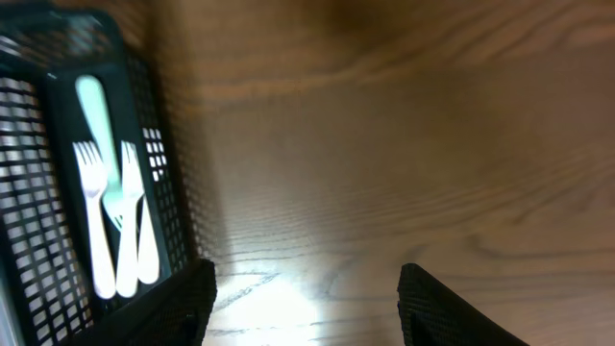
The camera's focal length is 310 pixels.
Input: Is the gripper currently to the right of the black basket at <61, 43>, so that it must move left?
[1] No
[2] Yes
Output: 2
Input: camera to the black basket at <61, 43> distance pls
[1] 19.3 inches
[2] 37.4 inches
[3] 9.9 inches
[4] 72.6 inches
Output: 3
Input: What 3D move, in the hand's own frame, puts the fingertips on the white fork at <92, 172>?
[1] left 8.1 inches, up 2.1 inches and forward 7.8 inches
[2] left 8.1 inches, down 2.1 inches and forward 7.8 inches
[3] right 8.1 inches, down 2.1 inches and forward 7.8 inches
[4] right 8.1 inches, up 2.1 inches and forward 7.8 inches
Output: 2
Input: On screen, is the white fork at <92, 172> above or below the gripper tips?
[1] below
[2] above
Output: 2
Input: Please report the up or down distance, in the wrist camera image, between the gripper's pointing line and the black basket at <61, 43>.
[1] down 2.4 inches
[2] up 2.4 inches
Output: 2
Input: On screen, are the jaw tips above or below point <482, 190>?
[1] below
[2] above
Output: 1
